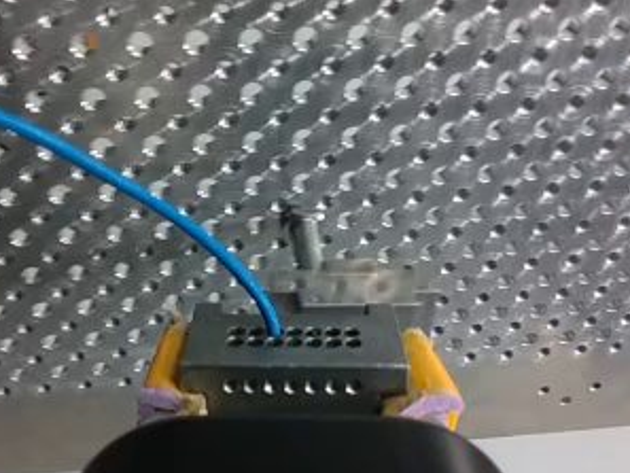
So how far away from us is the grey connector at pixel (x=295, y=348) in this picture? I need it in millimetres.
118 mm
What depth would a depth sensor at the camera report for point (x=283, y=448)? I need it in millimetres.
78 mm
Need depth of the perforated bench at pixel (x=522, y=141) from the camera. I need it in millimetres.
273 mm
Estimate the distance from the camera to point (x=461, y=206). I need it in millimetres.
289 mm
Which one's nearer, the small metal bracket at pixel (x=348, y=289) or point (x=609, y=361)?
the small metal bracket at pixel (x=348, y=289)
what depth is point (x=215, y=450) at
I need it in millimetres.
77 mm
Estimate the distance from the camera to point (x=484, y=431). I need it in millimetres.
380 mm
What's the z-distance of point (x=340, y=435) from the camera? I need it in millimetres.
80 mm
